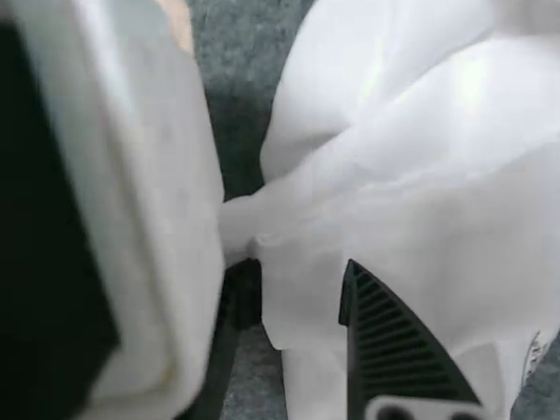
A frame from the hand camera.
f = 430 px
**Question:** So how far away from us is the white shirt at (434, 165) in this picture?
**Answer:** About 13.9 centimeters.

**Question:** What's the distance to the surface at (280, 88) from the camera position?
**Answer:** Around 13.1 centimeters.

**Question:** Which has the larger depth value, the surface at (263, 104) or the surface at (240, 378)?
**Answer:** That would be the surface at (240, 378).

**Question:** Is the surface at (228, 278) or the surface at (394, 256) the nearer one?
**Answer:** The surface at (228, 278) sits closer.

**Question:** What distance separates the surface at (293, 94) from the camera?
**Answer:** I'd estimate 13.1 centimeters.

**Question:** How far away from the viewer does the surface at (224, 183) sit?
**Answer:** Somewhere near 14.4 centimeters.

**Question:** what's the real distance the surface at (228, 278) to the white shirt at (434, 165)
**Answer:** About 7.5 centimeters, straight-line.

